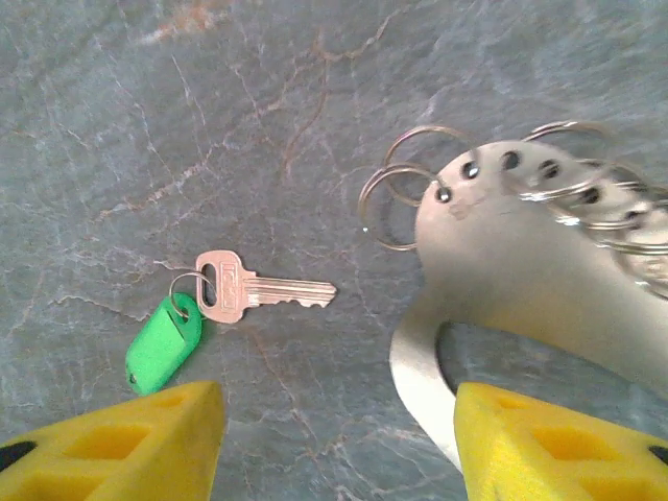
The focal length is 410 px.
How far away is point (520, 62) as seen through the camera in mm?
96

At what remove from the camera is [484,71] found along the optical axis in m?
0.099

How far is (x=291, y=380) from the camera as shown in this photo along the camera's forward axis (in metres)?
0.133

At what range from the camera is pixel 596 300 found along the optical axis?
0.095 m

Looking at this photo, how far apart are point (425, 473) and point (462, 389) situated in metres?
0.046

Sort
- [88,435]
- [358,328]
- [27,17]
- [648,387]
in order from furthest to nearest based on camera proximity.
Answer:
[27,17]
[358,328]
[648,387]
[88,435]

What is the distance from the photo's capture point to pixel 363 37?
4.34 inches

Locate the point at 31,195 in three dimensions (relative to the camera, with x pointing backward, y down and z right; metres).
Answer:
(-0.177, -0.023, -0.134)

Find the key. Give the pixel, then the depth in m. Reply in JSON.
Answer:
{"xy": [262, 293], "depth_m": 0.132}

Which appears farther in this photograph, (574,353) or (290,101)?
(290,101)

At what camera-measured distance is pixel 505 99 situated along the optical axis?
0.322 feet

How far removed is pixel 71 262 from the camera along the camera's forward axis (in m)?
0.171

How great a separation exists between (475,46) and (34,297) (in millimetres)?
206

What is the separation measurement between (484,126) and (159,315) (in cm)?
12.6

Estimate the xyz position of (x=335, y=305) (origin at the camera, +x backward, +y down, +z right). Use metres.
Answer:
(-0.123, 0.018, -0.001)

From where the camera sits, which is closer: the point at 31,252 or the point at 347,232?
the point at 347,232

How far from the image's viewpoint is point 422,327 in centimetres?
11.3

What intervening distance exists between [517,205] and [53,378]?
208mm
